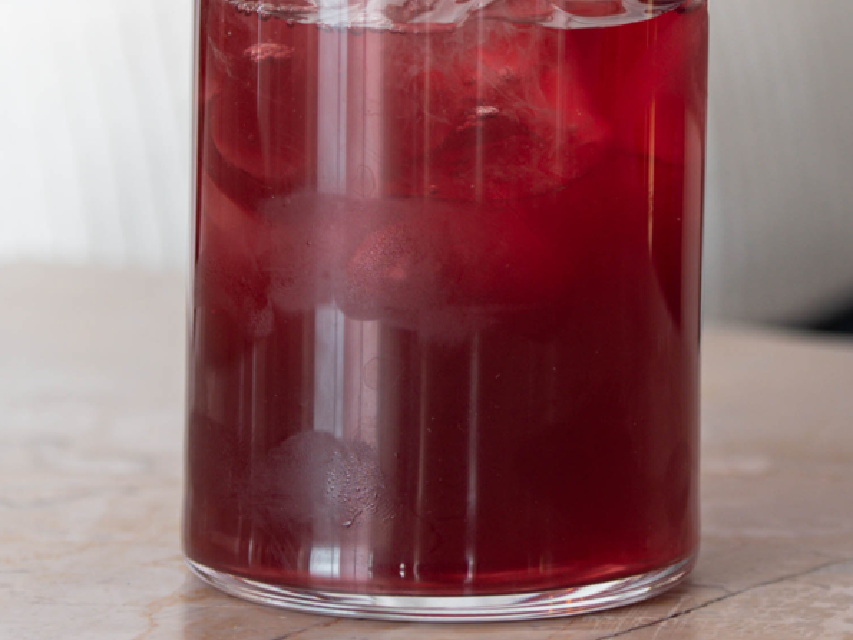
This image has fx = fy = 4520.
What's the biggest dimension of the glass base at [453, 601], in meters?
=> ~0.070 meters
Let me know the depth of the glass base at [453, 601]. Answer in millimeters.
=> ~650 millimeters
